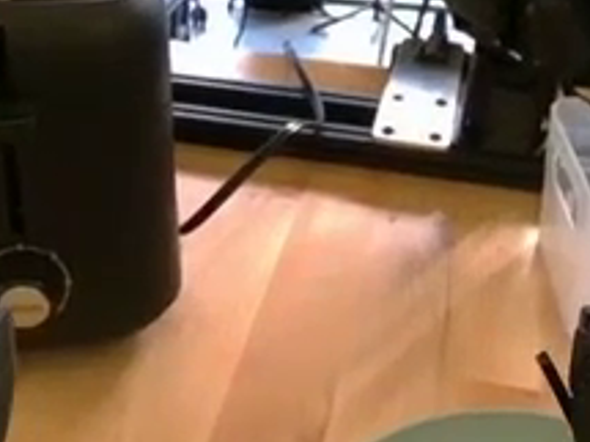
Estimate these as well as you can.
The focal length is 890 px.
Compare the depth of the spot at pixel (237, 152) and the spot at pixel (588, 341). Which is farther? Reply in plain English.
Between the spot at pixel (237, 152) and the spot at pixel (588, 341), the one lying at greater depth is the spot at pixel (237, 152).
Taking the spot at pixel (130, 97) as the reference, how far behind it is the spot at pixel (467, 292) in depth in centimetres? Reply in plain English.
Taking the spot at pixel (130, 97) as the reference, the spot at pixel (467, 292) is farther away by 12.9 cm.
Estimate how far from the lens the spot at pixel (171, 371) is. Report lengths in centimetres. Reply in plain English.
The range from the camera to the spot at pixel (171, 371) is 42.4 cm.
